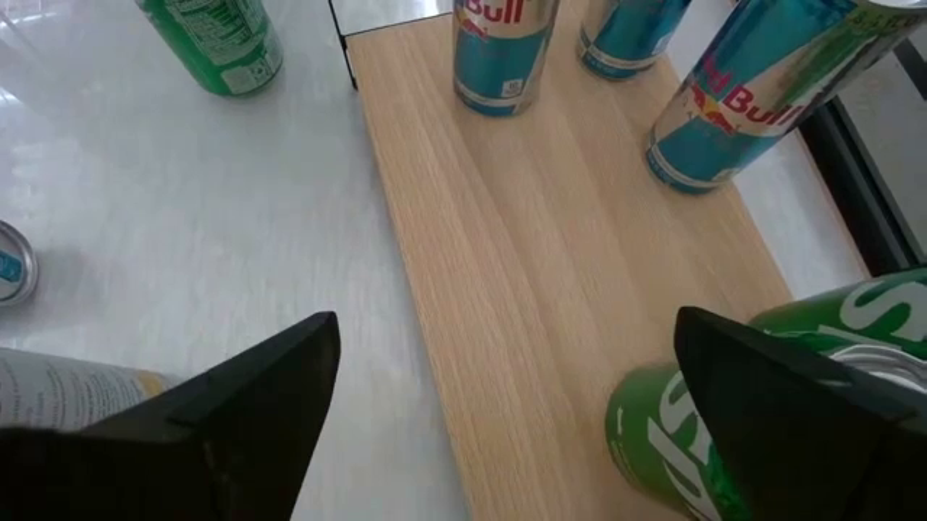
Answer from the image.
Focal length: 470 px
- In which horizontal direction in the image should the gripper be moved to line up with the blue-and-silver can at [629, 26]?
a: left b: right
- b
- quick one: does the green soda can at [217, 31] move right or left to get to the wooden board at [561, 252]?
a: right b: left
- a
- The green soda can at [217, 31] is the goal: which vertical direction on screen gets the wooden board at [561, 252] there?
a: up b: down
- a
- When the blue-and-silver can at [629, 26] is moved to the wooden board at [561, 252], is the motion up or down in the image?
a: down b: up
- a
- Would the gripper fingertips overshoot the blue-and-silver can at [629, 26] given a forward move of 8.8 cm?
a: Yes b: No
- b
